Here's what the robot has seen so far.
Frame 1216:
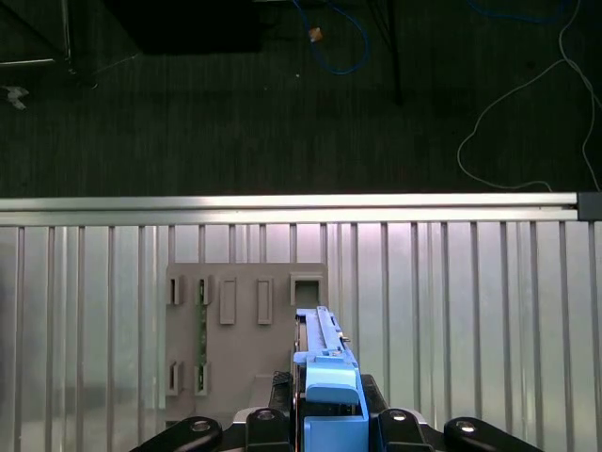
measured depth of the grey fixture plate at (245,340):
0.47 meters.
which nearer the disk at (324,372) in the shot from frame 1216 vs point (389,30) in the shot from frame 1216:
The disk at (324,372) in the shot from frame 1216.
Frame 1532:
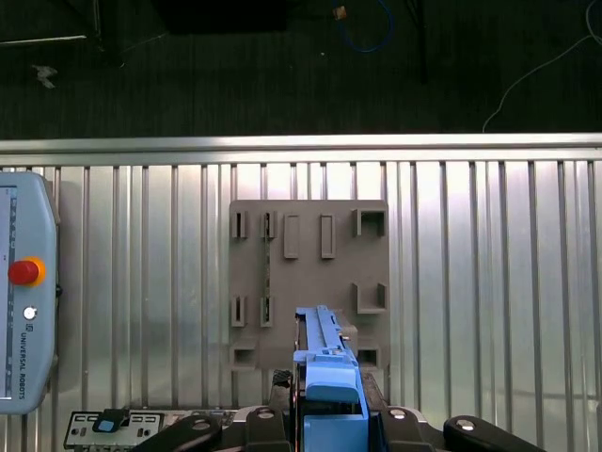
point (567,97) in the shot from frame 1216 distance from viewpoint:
1.35 meters.
